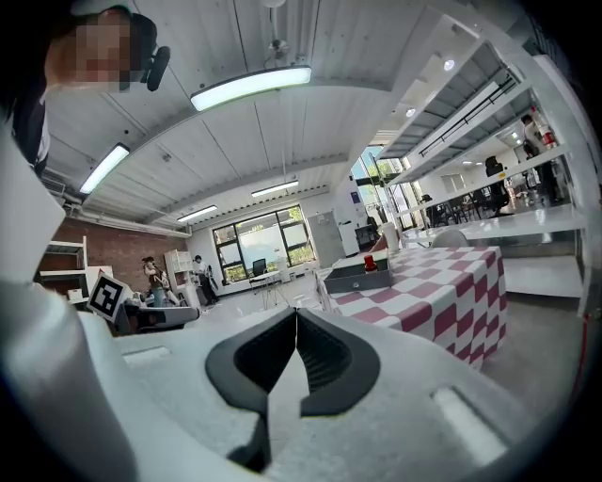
Relative to the camera, the spot at pixel [325, 140] sits at a depth of 8.5 feet.
Measured from the camera, the spot at pixel [198, 161] is 6.8 feet away.
The spot at pixel [175, 261] is at a depth of 11.8 feet.
The range from the camera to the spot at pixel [195, 184] is 8.6 feet.
The range from the camera to the spot at pixel [234, 295] is 14.5 feet.
Seen from the camera, the spot at pixel [288, 120] lies at a depth of 6.1 feet.
Seen from the camera, the spot at pixel [408, 263] lies at a depth of 1.7 feet.
